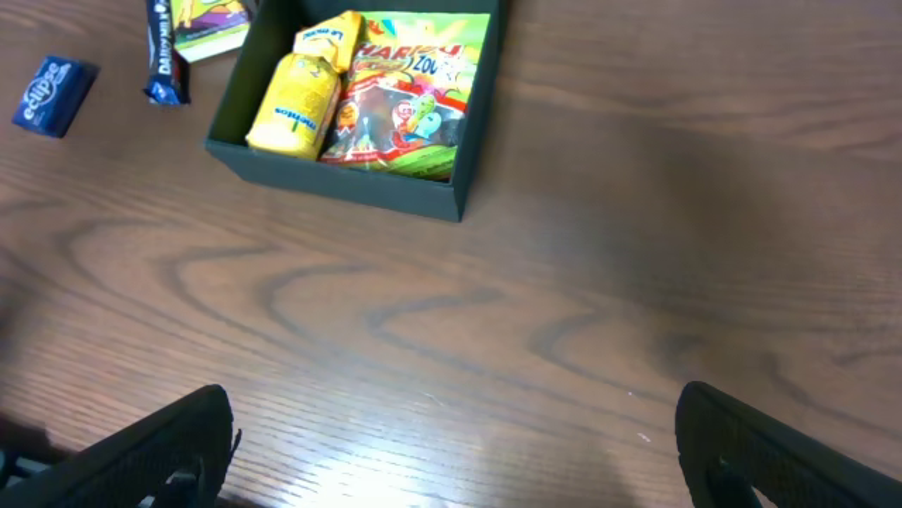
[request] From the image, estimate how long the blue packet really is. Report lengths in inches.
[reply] 3.1
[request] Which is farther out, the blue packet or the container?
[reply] blue packet
